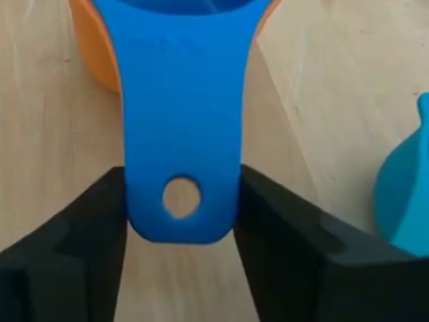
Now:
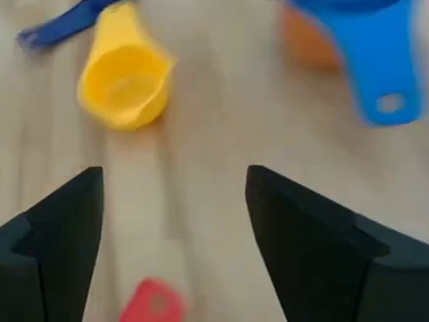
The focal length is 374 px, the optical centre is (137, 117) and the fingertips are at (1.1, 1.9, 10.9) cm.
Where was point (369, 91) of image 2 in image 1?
[147, 162]
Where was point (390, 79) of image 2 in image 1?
[190, 146]
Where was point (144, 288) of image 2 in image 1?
out of view
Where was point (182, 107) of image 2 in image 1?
out of view
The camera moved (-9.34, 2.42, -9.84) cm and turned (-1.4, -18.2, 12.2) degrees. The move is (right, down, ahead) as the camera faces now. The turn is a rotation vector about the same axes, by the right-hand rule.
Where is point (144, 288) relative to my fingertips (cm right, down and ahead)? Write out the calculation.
In image 1: out of view, so can't triangulate
Depth ≈ 21.1 cm
Right of the camera = (x − centre x) × depth / focal length = (144 − 137) × 21.1 / 374 = 0.4 cm
Down from the camera = (y − centre y) × depth / focal length = (288 − 117) × 21.1 / 374 = 9.6 cm
Offset = (right, down, depth) − fingertips = (0.4, 9.6, 21.1) − (1.1, 1.9, 10.9) = (-0.7, 7.7, 10.2) cm
Between the fingers? no
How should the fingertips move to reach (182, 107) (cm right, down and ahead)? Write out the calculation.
In image 1: out of view, so can't triangulate
Depth ≈ 27.7 cm
Right of the camera = (x − centre x) × depth / focal length = (182 − 137) × 27.7 / 374 = 3.3 cm
Down from the camera = (y − centre y) × depth / focal length = (107 − 117) × 27.7 / 374 = -0.7 cm
Offset = (right, down, depth) − fingertips = (3.3, -0.7, 27.7) − (1.1, 1.9, 10.9) = (2.2, -2.6, 16.8) cm
Between the fingers? no
